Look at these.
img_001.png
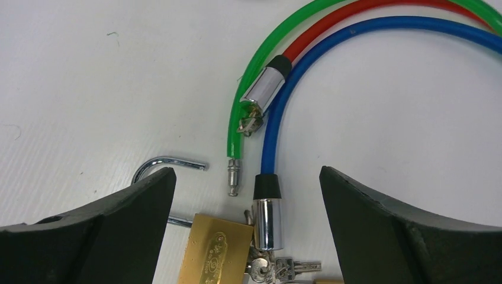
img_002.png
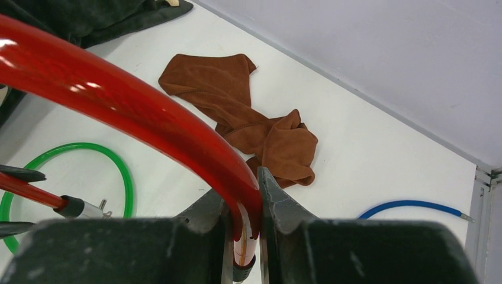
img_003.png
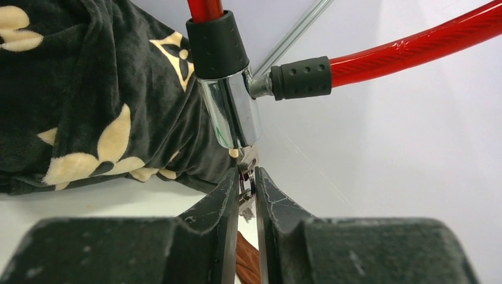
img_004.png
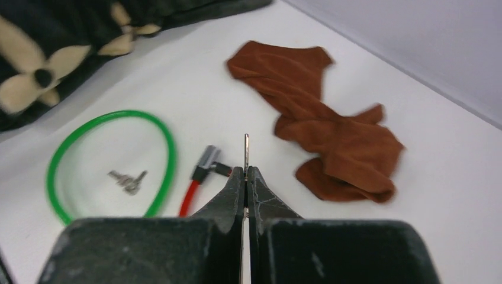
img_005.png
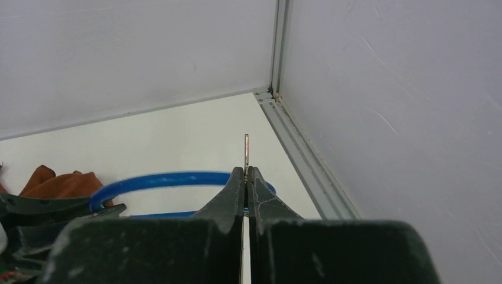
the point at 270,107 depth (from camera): 68.7 centimetres
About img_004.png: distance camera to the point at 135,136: 43.1 centimetres
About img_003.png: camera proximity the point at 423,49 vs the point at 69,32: the point at 423,49
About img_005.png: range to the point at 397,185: 38.2 centimetres
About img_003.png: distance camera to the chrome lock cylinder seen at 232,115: 11.7 centimetres
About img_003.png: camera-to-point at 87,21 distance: 32.2 centimetres
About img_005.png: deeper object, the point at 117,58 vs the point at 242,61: the point at 242,61
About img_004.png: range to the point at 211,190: 38.7 centimetres
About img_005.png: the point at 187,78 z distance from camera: 64.5 centimetres
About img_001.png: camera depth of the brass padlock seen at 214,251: 20.4 centimetres
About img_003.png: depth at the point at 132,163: 39.5 centimetres
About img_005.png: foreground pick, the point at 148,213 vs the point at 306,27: the point at 148,213
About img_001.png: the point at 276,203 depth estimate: 20.9 centimetres
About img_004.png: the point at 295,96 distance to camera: 44.6 centimetres
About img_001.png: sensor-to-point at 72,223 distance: 6.8 centimetres
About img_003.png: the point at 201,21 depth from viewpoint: 9.7 centimetres
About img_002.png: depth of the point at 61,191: 42.5 centimetres
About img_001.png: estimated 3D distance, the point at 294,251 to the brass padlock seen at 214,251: 7.0 centimetres
